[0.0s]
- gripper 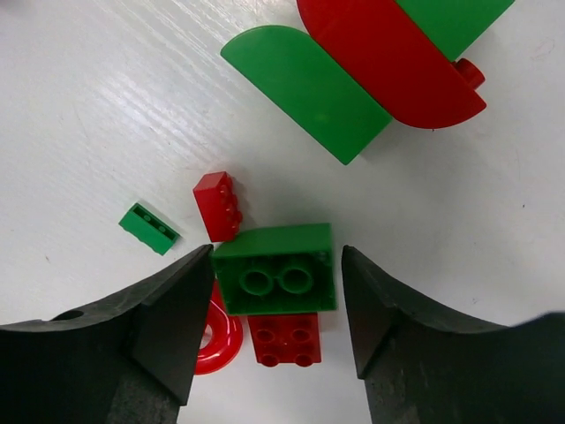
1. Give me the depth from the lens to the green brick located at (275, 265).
It's roughly 13.3 centimeters from the lens.
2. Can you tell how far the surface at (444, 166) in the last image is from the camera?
Somewhere near 13.3 centimeters.
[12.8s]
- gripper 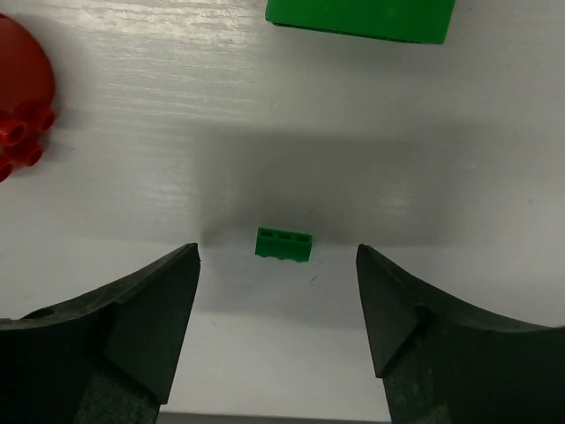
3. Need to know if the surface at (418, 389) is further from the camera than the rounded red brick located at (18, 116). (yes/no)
No.
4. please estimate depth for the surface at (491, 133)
Looks like 13.3 centimeters.
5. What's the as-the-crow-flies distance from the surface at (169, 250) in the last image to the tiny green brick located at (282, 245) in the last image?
It comes to 5.3 centimeters.
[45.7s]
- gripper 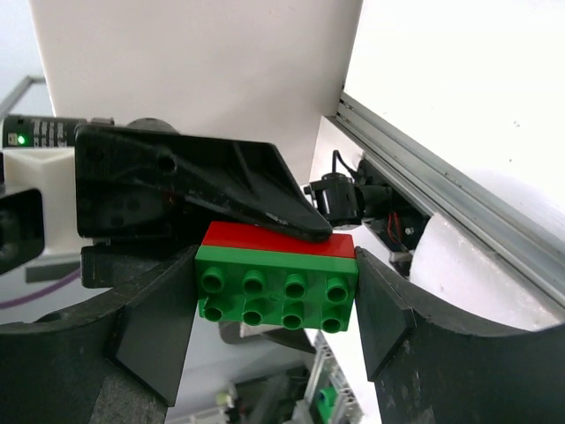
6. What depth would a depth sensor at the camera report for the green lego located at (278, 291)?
Around 13.4 centimeters.
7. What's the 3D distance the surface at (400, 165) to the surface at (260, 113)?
It's about 33.0 centimeters.
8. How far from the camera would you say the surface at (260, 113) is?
75.5 centimeters or so.
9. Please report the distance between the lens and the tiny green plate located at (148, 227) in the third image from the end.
The camera is 15.0 centimeters from the tiny green plate located at (148, 227) in the third image from the end.
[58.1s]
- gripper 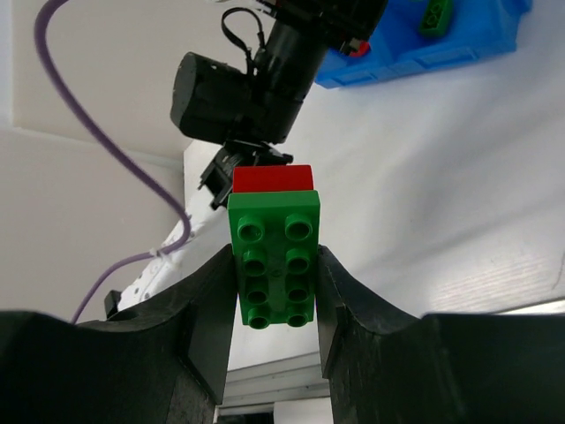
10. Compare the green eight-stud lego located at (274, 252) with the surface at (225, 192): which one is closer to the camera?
It's the green eight-stud lego located at (274, 252).
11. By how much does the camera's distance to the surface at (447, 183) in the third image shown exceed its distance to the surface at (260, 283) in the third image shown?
The gap is 35.9 centimeters.
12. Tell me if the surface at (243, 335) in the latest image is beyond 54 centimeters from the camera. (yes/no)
Yes.
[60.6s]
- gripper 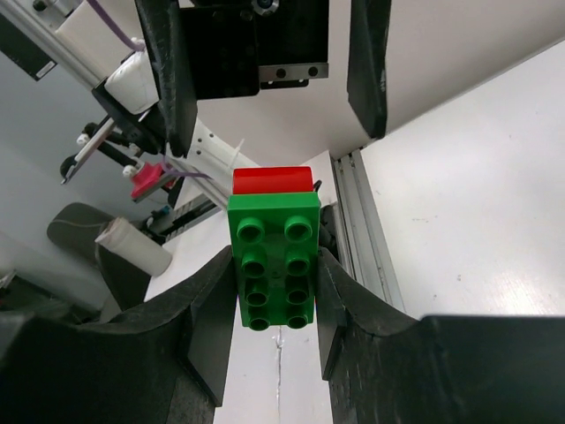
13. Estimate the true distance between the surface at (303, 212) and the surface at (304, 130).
Close to 72.4 centimeters.
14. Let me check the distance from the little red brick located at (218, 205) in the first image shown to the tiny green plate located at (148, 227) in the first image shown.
It comes to 4.0 centimeters.
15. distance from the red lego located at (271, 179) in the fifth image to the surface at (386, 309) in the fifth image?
The distance is about 7.0 centimeters.
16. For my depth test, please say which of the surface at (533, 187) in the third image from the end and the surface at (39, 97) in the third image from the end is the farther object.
The surface at (39, 97) in the third image from the end is further away.
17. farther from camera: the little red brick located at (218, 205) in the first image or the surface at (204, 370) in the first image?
That would be the surface at (204, 370) in the first image.
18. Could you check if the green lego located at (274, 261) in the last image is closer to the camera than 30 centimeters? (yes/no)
Yes.
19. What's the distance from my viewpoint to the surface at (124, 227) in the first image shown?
Its depth is about 15.0 centimeters.
